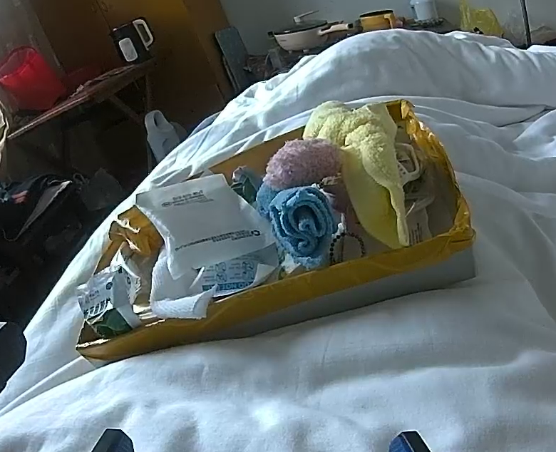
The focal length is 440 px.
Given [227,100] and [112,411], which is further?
[227,100]

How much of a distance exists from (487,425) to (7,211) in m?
1.642

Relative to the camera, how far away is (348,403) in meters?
0.194

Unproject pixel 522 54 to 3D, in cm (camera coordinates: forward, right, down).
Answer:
(70.1, 45.9, -35.2)

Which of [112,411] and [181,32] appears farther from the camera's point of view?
[181,32]

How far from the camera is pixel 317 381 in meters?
0.216

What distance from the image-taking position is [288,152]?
269 millimetres

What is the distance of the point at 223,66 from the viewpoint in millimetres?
2387

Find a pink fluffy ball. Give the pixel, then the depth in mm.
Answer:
[303,160], 262 mm

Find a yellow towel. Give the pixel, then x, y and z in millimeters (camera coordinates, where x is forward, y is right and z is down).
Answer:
(374,156), at (252, 56, -42)

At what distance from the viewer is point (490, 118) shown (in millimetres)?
675

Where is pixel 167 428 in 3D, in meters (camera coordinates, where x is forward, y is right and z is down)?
(0.192, -0.054, 0.098)

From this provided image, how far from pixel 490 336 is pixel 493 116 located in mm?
598

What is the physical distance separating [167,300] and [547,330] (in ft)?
0.756

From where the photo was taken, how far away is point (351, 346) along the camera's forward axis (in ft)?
0.737

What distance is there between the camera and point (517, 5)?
2.053 m

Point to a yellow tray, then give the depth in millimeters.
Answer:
(267, 309), 258 millimeters

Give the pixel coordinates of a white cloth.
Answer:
[182,291]

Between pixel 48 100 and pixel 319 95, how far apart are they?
5.725 feet

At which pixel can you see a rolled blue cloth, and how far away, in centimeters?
(303, 220), 24.2 centimeters

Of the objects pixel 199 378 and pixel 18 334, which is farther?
pixel 199 378

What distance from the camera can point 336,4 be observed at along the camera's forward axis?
2.363m
